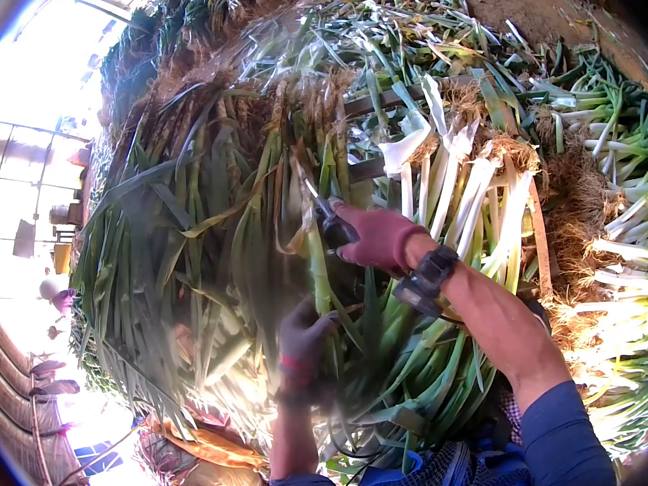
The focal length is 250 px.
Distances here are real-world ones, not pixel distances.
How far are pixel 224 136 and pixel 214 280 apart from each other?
12.53 inches

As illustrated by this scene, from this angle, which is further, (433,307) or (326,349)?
(326,349)

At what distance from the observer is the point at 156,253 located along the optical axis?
424 mm

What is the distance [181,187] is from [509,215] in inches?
25.67

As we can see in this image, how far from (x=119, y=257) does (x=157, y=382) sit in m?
0.29

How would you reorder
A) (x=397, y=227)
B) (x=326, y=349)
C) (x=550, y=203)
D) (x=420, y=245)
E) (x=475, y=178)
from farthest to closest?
1. (x=550, y=203)
2. (x=475, y=178)
3. (x=326, y=349)
4. (x=397, y=227)
5. (x=420, y=245)

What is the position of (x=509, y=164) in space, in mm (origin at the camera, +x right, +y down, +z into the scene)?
(361, -157, 367)

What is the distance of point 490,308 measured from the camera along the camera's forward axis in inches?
8.34

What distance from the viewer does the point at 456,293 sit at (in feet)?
0.80

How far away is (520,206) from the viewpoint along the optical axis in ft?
1.14

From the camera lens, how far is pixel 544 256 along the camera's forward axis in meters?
0.34

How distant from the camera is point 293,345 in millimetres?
328

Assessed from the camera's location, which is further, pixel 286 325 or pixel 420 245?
pixel 286 325

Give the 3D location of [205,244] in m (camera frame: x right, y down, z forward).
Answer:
(-0.245, 0.003, 0.475)

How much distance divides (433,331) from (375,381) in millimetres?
142

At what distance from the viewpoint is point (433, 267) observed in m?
0.26

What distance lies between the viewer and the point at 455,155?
15.44 inches

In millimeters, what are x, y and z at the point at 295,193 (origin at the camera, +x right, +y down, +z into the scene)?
(-53, -93, 461)

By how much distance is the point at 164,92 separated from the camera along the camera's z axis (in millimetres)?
1601

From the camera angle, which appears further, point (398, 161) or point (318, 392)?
point (398, 161)

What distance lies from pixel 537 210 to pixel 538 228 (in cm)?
3.5

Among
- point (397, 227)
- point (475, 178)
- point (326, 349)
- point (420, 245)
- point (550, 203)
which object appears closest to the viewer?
point (420, 245)

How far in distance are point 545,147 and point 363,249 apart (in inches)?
27.80
